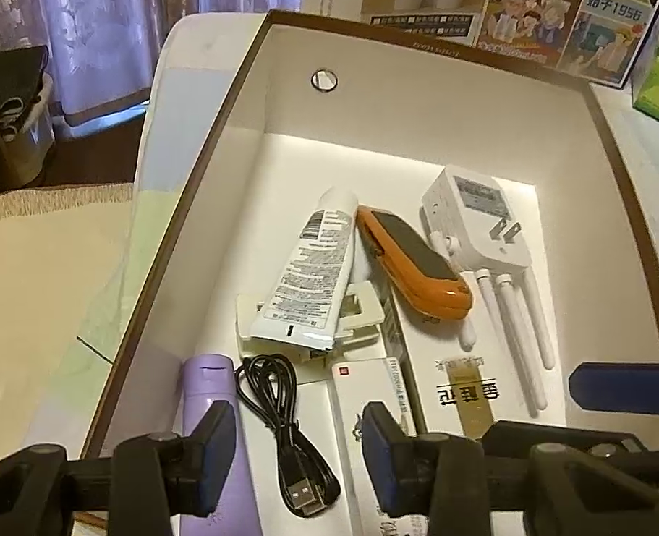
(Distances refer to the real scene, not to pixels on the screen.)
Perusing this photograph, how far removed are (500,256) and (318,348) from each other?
0.142 meters

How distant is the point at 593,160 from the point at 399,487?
0.317m

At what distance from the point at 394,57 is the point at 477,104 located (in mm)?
74

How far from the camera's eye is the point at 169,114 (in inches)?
17.85

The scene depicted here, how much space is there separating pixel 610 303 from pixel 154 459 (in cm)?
28.7

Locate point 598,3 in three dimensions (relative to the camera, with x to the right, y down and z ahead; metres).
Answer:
(0.309, -0.300, 0.506)

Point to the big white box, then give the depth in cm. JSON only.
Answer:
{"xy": [625, 184], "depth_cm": 29.6}

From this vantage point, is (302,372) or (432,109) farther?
(432,109)

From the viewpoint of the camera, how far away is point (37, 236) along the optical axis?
692mm

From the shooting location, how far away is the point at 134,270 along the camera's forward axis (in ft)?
1.141

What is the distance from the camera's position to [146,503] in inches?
2.93

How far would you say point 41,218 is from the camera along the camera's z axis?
0.711 meters

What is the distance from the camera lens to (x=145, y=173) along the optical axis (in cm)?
40.6

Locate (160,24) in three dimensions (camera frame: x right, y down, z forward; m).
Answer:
(-0.461, -0.681, 1.343)

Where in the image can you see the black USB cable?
[286,424]

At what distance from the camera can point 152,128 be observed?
1.447ft

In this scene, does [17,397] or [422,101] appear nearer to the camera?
[422,101]

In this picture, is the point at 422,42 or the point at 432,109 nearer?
the point at 422,42

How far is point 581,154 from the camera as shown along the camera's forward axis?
0.361 m
